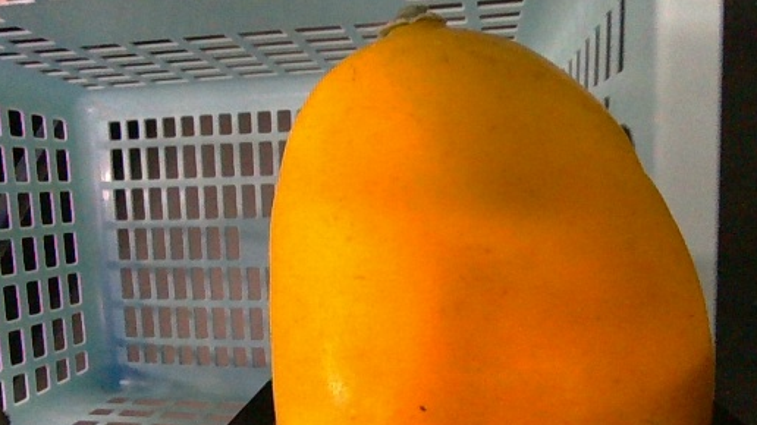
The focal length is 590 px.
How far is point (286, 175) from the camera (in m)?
0.072
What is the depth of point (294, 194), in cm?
6.9
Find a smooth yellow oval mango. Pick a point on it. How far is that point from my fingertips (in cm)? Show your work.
Where the fingertips would meet: at (458, 370), depth ≈ 10.0 cm
Smooth yellow oval mango: at (492, 343), depth ≈ 6.1 cm
Forward = object depth − fingertip depth = 6.1 − 10.0 = -3.9 cm
Right of the fingertips ≈ 0.0 cm
Down from the fingertips ≈ -1.2 cm
Total distance = √(forward² + right² + down²) = √((-3.9)² + 0.0² + (-1.2)²) = 4.1 cm
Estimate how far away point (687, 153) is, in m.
0.136
